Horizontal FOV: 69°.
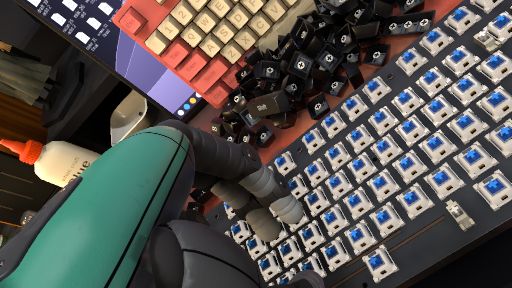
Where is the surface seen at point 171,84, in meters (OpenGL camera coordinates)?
(-0.092, 0.065, -0.403)

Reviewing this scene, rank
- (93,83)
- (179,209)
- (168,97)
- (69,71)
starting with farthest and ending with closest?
(69,71) > (93,83) > (168,97) > (179,209)

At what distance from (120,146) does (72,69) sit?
0.45m

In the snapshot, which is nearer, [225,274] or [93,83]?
[225,274]

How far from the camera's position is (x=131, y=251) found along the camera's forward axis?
3.36 inches

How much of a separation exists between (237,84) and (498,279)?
26.7 cm

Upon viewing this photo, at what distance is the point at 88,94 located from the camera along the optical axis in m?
0.46

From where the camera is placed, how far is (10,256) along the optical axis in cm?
8.1

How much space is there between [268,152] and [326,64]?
90mm

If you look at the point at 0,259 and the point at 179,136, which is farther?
the point at 179,136

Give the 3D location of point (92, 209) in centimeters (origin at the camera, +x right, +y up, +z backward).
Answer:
(-4.0, -1.6, -9.0)

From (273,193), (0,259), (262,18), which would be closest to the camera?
(0,259)

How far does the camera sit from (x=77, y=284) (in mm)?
74

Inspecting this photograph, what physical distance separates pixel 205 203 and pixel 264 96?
120mm

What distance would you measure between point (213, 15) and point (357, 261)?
24.6 cm

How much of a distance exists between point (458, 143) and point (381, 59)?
4.00 inches

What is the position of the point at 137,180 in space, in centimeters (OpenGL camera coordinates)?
(-3.3, -1.0, -10.3)

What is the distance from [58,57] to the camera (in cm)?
79.2

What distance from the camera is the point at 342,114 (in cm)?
27.1

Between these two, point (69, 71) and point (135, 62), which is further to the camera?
point (69, 71)

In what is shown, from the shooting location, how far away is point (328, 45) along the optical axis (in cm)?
30.0

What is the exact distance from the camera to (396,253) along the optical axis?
0.21 m

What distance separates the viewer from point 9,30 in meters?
0.70
